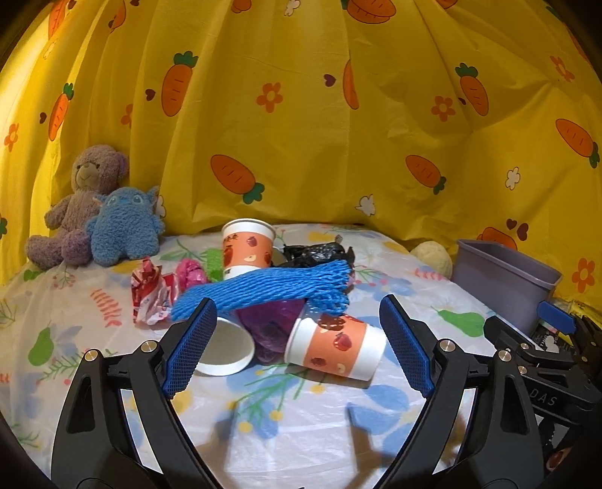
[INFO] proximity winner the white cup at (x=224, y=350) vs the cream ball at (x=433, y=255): white cup
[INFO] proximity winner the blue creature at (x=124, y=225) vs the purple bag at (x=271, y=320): purple bag
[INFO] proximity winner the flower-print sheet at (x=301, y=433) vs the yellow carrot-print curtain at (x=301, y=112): flower-print sheet
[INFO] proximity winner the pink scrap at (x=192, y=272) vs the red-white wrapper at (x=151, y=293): red-white wrapper
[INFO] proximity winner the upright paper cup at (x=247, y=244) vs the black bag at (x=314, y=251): upright paper cup
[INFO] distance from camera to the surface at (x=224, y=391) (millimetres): 166
